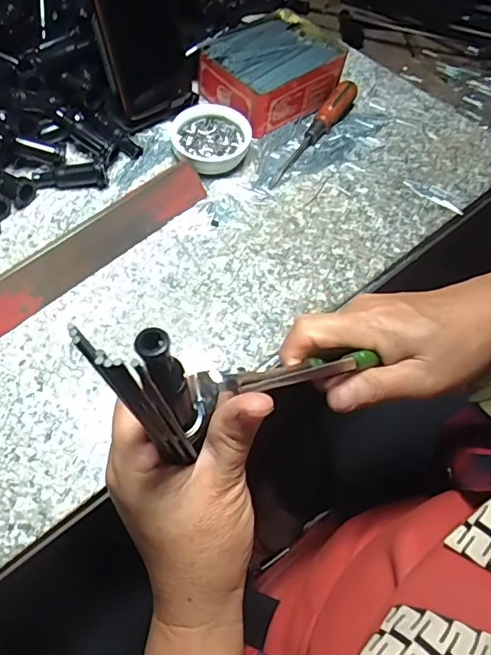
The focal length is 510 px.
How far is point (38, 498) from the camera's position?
31.5 centimetres

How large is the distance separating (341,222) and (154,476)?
1.019 ft

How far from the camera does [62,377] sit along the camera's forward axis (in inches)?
14.14

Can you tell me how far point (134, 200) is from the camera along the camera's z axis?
16.47 inches

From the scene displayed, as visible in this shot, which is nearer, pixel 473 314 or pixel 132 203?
pixel 473 314

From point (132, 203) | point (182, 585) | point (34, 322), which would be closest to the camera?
point (182, 585)

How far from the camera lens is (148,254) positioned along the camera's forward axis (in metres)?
0.425

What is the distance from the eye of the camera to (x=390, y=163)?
511 millimetres

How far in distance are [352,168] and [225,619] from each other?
404mm

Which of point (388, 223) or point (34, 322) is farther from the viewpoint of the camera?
point (388, 223)

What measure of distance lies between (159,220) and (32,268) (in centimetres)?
11.5

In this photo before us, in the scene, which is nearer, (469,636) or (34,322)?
(469,636)

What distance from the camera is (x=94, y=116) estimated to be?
483 millimetres

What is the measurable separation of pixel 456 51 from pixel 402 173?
25.6cm

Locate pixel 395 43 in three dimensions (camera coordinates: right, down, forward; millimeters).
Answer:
(183, -353, 659)

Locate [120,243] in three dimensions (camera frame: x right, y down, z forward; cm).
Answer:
(-10.8, -7.2, 42.7)

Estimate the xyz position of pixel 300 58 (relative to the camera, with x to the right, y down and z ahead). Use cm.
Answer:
(5.4, -27.2, 52.6)

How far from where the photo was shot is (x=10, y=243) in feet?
1.365

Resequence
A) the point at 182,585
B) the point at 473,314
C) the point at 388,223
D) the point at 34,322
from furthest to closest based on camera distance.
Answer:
the point at 388,223, the point at 34,322, the point at 473,314, the point at 182,585

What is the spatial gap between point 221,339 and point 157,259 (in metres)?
0.092

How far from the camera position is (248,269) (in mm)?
426

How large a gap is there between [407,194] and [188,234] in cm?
20.7

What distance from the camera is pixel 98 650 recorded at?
17.50 inches
